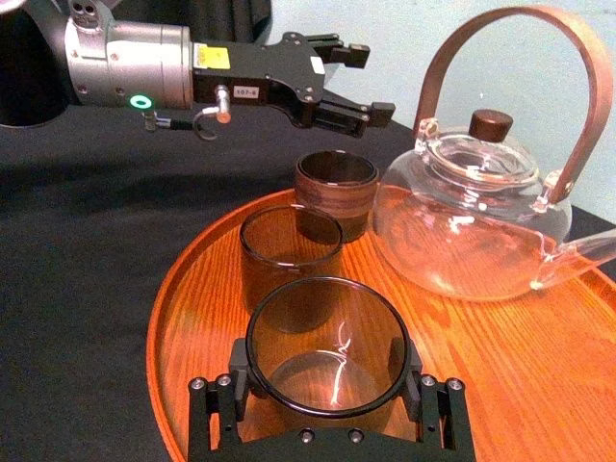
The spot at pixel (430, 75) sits 0.290 m from the camera.
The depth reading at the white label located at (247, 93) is 0.281 m.
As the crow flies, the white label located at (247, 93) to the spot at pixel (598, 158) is 0.377 m.
